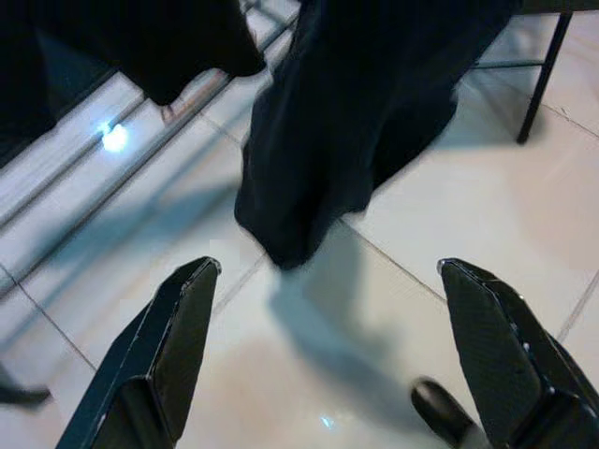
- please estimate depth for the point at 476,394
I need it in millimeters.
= 89
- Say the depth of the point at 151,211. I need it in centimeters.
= 83.4
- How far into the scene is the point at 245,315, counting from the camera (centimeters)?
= 77.1
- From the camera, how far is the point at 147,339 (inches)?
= 2.9
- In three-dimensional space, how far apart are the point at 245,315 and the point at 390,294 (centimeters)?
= 30.5
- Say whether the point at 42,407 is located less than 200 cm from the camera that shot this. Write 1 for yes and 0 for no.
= 1
